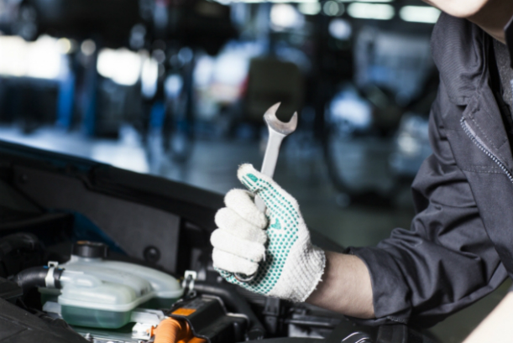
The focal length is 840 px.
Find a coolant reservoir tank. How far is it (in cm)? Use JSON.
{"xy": [108, 288], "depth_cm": 110.7}
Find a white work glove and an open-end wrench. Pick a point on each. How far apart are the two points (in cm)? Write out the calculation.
White work glove: pixel (268, 245), depth: about 101.8 cm
Open-end wrench: pixel (271, 154), depth: about 101.9 cm
Difference across the image: about 11.0 cm
Depth difference = 101.9 - 101.8 = 0.1 cm
Straight-line distance = sqrt(difference across the image^2 + depth difference^2) = sqrt(11.0^2 + 0.1^2) = 11.0 cm
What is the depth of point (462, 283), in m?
1.176
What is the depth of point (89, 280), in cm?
111.5
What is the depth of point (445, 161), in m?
1.201
